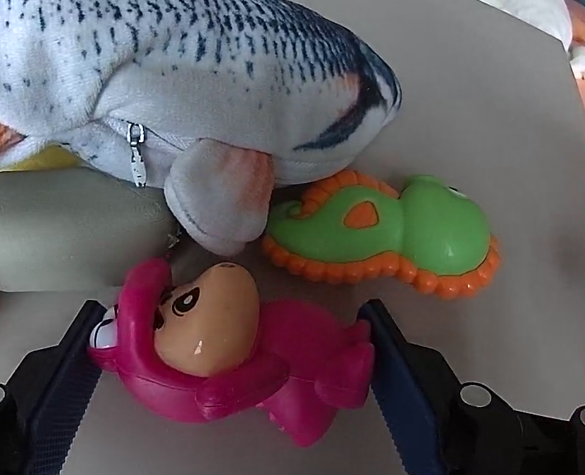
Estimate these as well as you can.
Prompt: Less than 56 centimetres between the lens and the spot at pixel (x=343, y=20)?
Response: yes

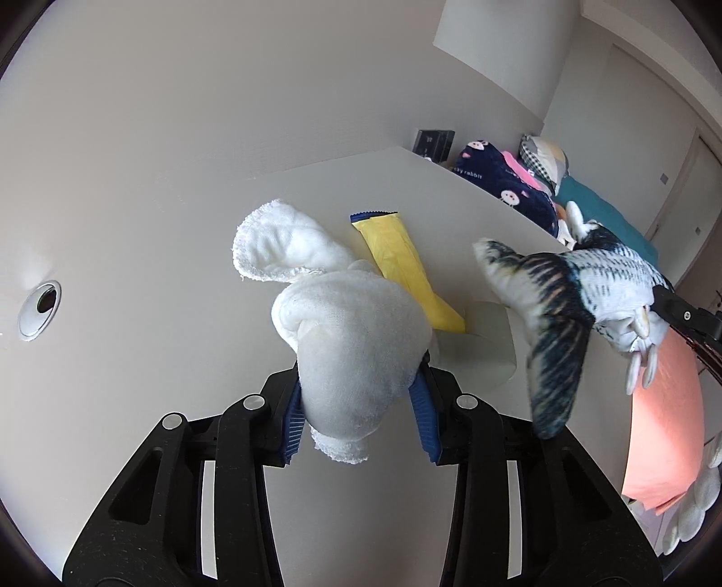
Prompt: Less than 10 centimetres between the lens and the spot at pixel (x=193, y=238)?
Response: no

